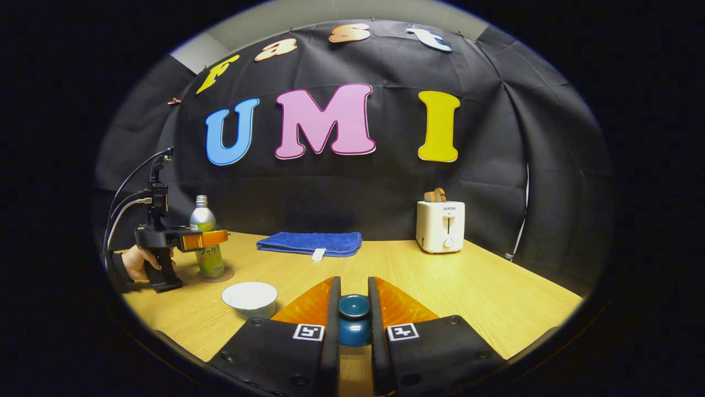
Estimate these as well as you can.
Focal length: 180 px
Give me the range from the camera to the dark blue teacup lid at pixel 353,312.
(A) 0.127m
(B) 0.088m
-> B
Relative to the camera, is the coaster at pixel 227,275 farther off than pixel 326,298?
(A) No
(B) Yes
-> B
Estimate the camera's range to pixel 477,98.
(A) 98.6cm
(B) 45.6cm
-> B
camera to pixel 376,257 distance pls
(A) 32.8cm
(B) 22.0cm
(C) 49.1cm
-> C
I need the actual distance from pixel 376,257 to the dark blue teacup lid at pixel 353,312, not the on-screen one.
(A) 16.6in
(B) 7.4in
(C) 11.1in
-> A
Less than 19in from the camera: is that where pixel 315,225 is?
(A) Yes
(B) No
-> B
